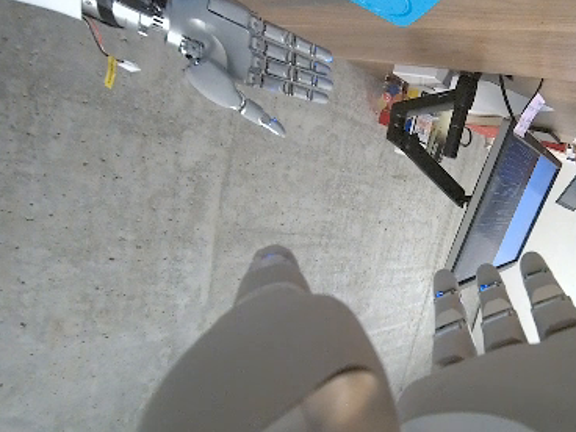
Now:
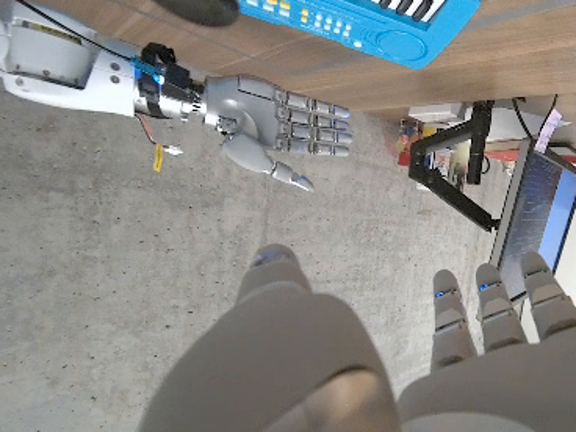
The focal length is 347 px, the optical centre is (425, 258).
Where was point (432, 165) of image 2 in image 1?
[412, 129]
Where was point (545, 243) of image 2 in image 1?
[513, 226]
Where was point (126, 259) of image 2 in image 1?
[65, 180]
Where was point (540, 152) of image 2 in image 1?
[519, 135]
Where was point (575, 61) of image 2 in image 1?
[563, 48]
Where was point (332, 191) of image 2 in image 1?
[305, 140]
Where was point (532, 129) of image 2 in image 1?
[515, 109]
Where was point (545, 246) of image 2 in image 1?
[513, 229]
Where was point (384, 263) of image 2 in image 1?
[353, 223]
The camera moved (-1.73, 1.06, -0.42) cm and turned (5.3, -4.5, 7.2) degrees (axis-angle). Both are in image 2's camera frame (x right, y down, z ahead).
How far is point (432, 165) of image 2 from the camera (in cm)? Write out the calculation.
Match in image 1: (412, 129)
Lens distortion: small, but non-square pixels can throw off triangulation
Depth by eye ≈ 119.6 cm
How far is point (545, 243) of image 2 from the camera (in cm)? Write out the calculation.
Match in image 1: (513, 226)
Lens distortion: small
Without the rotation = (513, 226) rotated by (-5.3, 4.5, -7.2) degrees = (539, 245)
Parallax in x = 539 − 545 = -6 px, too small to triangulate
Depth by eye ≈ 102.5 cm
